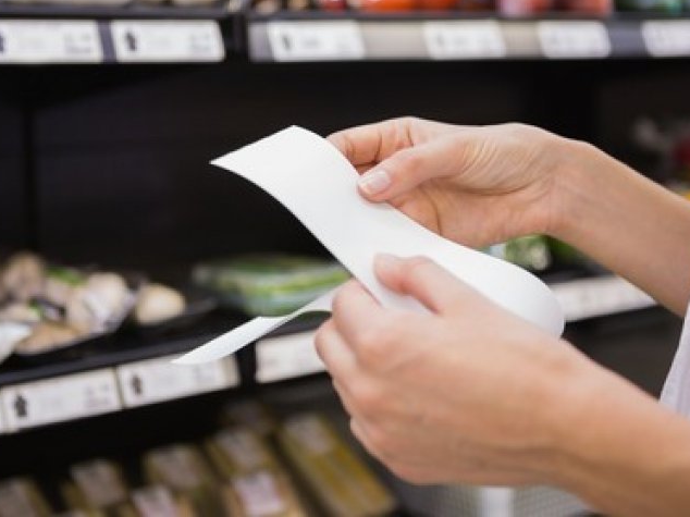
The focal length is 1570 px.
Is the packaged vegetable near [269, 281] or the white price tag near [39, 41] the nearer one?
the white price tag
